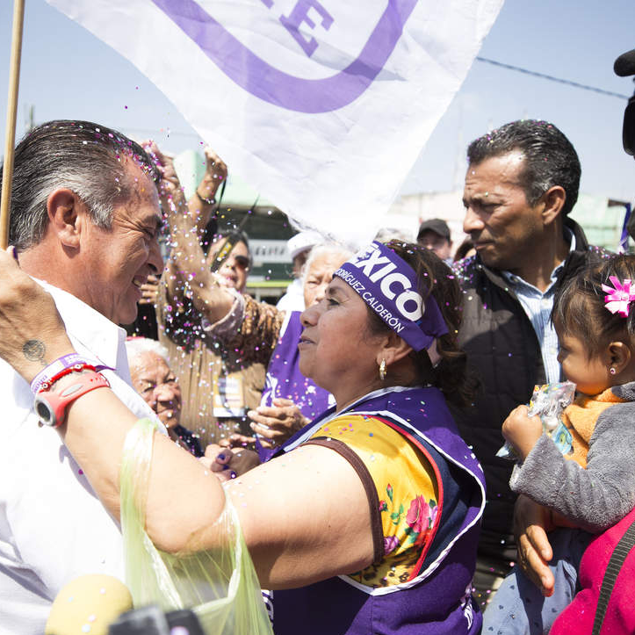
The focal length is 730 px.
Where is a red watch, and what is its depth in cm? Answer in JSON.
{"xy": [67, 396], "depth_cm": 63.7}
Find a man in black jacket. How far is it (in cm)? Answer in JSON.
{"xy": [512, 299], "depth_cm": 132.1}
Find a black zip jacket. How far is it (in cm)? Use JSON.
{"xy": [501, 380], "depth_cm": 126.8}
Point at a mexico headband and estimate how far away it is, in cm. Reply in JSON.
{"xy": [394, 295], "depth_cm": 90.6}
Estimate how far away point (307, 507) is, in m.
0.69
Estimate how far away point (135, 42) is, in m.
0.80
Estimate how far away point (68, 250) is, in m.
0.79
